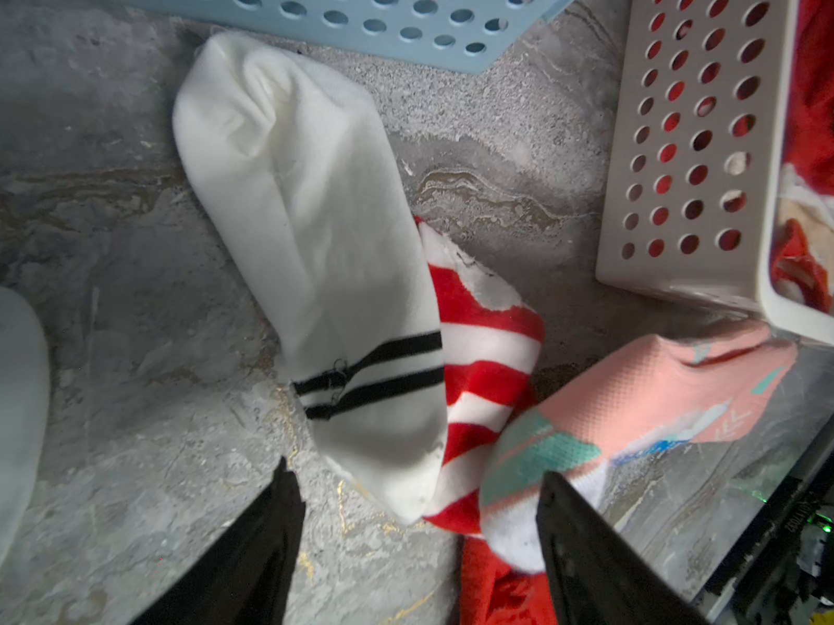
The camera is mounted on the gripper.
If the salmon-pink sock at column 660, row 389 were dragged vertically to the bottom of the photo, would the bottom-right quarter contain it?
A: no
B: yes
B
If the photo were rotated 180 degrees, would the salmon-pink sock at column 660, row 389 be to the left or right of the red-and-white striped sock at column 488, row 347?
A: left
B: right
A
